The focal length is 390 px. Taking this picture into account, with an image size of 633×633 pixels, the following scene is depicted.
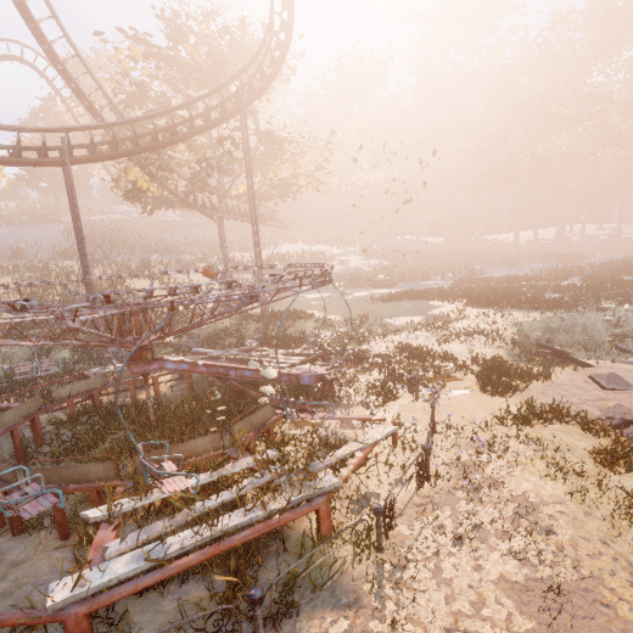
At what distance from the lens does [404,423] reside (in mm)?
9600

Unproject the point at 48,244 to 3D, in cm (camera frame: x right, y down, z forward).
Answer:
(-3040, -813, 4720)

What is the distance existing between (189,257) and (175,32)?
22.3 metres

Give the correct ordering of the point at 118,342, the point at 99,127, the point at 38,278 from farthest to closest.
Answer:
the point at 38,278
the point at 99,127
the point at 118,342

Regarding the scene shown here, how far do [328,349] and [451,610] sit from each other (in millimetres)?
11205

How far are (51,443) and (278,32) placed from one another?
20699mm

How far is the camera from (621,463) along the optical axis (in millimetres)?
7361

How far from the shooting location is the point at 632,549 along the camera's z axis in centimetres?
522

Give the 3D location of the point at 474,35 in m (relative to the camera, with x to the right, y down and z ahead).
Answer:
(23.07, -40.59, 56.21)

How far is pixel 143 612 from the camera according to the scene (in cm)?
509

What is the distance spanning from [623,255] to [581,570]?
65262 mm

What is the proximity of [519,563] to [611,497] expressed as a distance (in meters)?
2.77

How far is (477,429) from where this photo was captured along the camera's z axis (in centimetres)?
891

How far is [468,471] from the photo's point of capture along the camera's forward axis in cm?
726

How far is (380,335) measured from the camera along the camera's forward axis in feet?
58.6

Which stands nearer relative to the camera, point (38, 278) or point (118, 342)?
point (118, 342)

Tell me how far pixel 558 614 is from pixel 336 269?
133 feet

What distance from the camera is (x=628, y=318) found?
16.9 m

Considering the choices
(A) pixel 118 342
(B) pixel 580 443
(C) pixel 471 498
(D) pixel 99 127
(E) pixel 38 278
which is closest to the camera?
(C) pixel 471 498

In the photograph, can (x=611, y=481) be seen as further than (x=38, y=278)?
No

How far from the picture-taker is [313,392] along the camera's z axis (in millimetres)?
12369

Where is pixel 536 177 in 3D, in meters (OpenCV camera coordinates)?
(30.03, -18.86, 51.48)

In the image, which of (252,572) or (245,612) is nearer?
(245,612)
